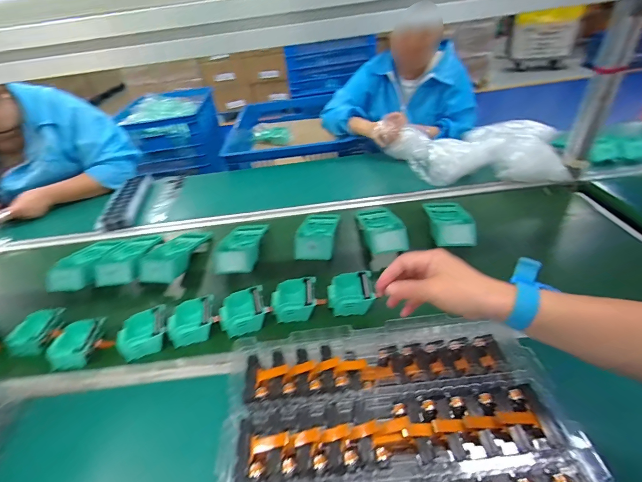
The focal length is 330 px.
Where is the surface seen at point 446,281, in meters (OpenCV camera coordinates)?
(0.134, 0.043, 0.356)

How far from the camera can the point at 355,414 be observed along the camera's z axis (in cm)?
38.9

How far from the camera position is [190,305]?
0.621 meters

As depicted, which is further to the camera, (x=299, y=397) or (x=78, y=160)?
(x=78, y=160)

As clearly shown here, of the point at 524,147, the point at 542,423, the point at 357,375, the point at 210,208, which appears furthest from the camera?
the point at 210,208

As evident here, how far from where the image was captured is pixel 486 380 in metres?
0.400

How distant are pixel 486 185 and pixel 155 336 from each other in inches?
34.89

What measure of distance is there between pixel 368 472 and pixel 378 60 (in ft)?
4.416

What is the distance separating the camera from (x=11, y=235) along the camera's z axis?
1.039 meters

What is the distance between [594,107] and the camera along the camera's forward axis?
987 mm

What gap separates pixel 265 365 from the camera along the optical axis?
0.463 m

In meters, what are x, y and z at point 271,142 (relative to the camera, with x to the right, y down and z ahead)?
(-0.255, -0.502, 1.701)

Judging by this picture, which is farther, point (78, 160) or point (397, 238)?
point (78, 160)

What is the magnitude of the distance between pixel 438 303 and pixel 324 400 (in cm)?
17.8

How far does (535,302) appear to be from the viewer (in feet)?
1.120

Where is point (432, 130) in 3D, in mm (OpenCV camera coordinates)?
(425, -420, 1273)

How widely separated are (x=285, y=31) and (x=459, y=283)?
1.731 m

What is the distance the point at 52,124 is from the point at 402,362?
4.189 ft

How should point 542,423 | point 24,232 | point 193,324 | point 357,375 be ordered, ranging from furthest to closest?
point 24,232, point 193,324, point 357,375, point 542,423

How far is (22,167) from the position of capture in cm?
106.1

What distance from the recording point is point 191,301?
2.049 feet

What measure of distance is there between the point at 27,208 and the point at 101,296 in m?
0.538

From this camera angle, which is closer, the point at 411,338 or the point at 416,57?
the point at 411,338
